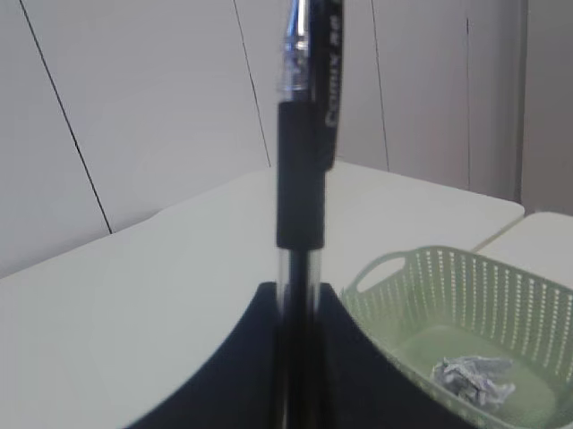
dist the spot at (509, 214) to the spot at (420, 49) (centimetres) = 72.0
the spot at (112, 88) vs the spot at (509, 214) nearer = spot at (509, 214)
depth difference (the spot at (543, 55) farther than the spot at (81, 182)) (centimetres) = 59.8
